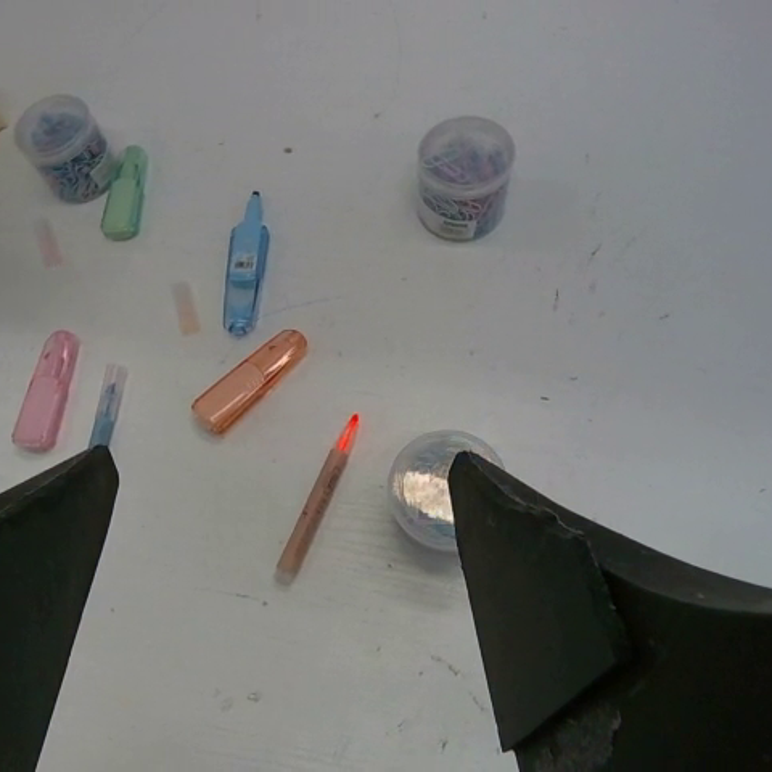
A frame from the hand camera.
the pink pen at <41, 417> side relative to gripper (left/right):
Left
fingertips to the pink pen at <41, 417> along approach axis:
165 millimetres
closest to claw, the orange marker at <312, 513> or the small round jar at <465, 153>:
The orange marker
